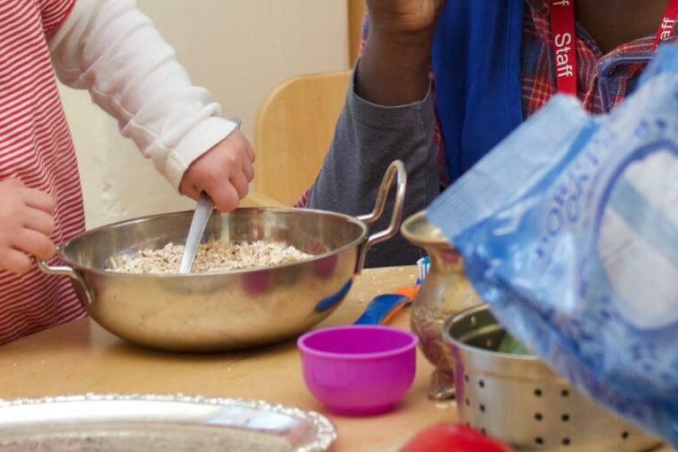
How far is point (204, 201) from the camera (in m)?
1.699
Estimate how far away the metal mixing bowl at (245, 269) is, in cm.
157.7
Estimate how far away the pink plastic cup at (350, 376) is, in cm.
149.7
